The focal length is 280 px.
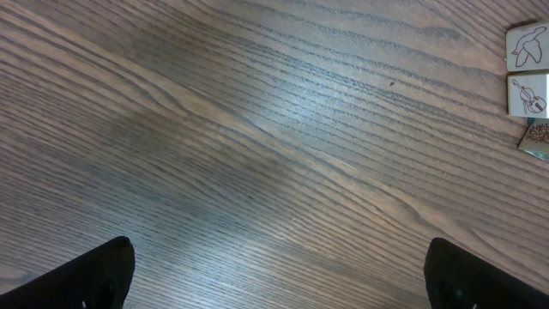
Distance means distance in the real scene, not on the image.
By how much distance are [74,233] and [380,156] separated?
0.735 feet

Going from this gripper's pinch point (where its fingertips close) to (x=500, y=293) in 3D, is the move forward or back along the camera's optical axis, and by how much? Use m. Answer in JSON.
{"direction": "back", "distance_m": 0.033}

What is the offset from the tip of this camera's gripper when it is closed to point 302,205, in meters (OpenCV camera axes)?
(0.021, 0.004, 0.113)

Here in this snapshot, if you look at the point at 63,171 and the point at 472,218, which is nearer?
the point at 63,171

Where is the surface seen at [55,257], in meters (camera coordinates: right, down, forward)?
(-0.153, 0.071, 0.192)

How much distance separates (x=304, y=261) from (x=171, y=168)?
122mm

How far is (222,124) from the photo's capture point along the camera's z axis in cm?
18.7

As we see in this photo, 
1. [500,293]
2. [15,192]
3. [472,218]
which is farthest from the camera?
[472,218]

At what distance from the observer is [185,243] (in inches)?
7.96

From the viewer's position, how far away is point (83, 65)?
16.9cm

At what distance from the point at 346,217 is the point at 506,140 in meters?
0.142

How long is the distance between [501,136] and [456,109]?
0.156 feet

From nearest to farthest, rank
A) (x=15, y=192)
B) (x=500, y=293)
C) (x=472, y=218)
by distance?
(x=500, y=293)
(x=15, y=192)
(x=472, y=218)

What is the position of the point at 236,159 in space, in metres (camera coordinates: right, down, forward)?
(-0.027, 0.003, 0.194)

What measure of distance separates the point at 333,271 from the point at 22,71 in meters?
0.252

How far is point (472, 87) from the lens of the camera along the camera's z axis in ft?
0.674

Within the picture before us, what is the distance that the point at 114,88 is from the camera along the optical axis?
17.4 centimetres

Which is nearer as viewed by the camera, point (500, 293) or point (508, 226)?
point (500, 293)

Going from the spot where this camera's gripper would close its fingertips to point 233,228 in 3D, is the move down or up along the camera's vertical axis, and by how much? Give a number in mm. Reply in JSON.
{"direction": "down", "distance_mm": 20}

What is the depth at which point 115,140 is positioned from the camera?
0.592ft

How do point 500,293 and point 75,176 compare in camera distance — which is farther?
point 75,176

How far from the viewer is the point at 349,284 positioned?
0.229m

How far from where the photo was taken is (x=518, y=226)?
240 millimetres

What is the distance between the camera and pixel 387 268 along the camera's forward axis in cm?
23.1

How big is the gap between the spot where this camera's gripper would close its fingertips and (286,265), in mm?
133

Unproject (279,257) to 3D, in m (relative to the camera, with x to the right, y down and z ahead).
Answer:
(0.003, 0.079, 0.215)

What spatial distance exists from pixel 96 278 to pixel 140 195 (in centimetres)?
12.8
